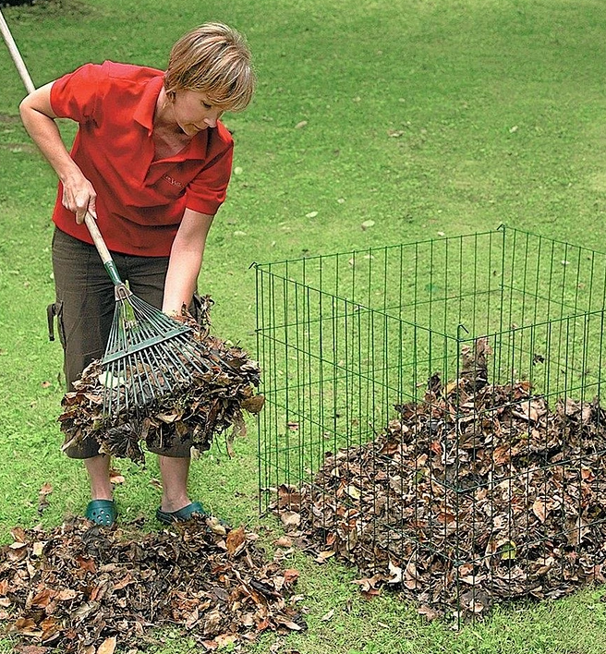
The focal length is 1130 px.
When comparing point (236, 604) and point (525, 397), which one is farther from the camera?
point (525, 397)

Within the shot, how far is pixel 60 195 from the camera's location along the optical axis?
3935 mm

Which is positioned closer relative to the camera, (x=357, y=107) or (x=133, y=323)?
(x=133, y=323)

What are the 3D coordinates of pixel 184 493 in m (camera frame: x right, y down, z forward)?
(-0.47, 0.66, 4.46)

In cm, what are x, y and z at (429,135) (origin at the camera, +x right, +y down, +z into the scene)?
(115, -175, 1028)

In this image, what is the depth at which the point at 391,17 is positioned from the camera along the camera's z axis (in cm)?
1450

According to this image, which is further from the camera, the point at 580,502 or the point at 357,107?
the point at 357,107

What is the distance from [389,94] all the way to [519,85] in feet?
4.79

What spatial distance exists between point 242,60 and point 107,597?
6.05ft

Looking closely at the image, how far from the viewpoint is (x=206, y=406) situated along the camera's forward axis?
3.65 m

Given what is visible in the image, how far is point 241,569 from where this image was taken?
4.09m

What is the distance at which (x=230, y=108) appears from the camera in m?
3.57

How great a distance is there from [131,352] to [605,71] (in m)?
9.82

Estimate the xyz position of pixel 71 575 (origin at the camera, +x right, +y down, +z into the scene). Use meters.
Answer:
(-0.80, 0.87, 3.96)

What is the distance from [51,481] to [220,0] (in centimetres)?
1198

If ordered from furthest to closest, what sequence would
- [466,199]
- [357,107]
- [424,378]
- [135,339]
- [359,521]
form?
[357,107] → [466,199] → [424,378] → [359,521] → [135,339]

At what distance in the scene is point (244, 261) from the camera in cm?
759

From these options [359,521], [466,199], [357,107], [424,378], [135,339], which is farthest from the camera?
[357,107]

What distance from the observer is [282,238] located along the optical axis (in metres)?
8.03

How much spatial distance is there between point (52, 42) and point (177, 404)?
1002cm

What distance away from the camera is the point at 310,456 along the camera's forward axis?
5.13 metres

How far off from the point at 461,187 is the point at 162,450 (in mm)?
5758

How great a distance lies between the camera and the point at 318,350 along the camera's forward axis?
250 inches
